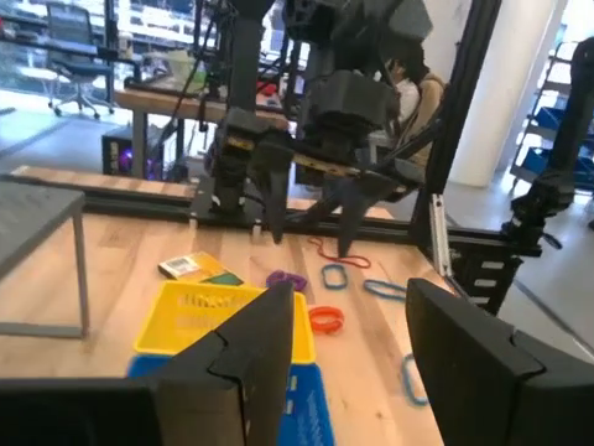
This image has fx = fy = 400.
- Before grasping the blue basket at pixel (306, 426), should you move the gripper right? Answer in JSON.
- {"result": false}
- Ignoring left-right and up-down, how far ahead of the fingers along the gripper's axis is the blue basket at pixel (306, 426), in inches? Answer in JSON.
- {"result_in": 6.1}
